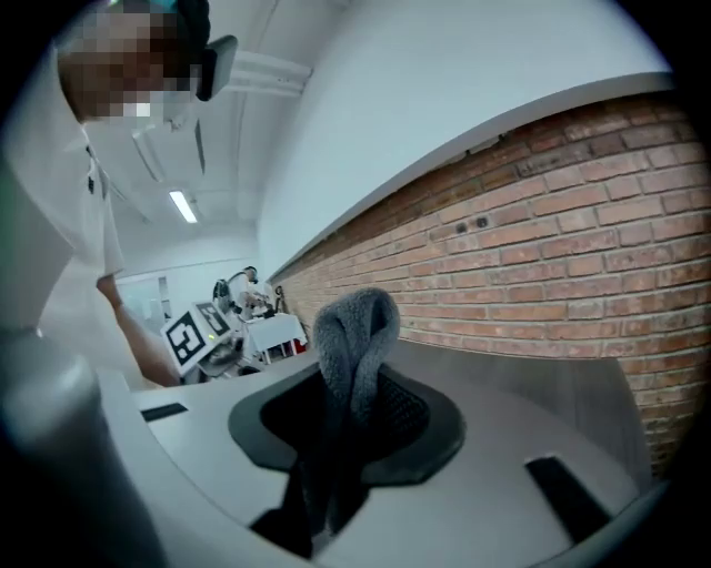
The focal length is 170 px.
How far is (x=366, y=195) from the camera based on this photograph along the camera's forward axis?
0.68 m

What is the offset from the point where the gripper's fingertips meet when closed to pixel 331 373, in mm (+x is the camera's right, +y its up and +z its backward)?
(-5, 5, 25)

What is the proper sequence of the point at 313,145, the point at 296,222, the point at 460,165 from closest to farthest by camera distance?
the point at 460,165
the point at 313,145
the point at 296,222

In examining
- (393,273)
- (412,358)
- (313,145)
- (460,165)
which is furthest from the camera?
(313,145)

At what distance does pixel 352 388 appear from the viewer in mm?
83

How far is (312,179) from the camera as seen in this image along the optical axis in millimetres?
1051

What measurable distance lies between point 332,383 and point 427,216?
681 millimetres

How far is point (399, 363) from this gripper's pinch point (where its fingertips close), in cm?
59.0

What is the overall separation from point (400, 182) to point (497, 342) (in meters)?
0.68

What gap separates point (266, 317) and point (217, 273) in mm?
2077

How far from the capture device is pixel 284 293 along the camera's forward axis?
9.398 ft

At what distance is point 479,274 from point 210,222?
4.99 meters

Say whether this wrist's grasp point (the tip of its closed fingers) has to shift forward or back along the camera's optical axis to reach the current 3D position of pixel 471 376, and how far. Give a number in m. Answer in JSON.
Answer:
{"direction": "forward", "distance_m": 0.296}

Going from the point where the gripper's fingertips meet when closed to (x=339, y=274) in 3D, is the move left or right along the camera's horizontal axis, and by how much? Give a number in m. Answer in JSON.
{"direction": "left", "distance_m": 0.103}

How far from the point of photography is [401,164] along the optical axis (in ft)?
1.66

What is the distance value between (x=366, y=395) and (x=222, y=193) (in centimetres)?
388.8

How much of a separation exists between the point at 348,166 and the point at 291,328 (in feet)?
6.81

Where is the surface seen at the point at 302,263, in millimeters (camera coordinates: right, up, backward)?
(-581, 198, -1839)

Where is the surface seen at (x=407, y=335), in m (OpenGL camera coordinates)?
(0.260, -0.270, -0.787)

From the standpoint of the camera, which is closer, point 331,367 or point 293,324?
point 331,367

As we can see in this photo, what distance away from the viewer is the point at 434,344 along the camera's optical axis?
66.3 centimetres

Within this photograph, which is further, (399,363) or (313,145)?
(313,145)

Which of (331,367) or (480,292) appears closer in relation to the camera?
(331,367)

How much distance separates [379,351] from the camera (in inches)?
3.52

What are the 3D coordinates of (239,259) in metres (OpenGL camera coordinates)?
(-2.747, 0.526, -3.549)

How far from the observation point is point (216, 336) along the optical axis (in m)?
0.16

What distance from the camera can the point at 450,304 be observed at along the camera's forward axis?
58.9 cm
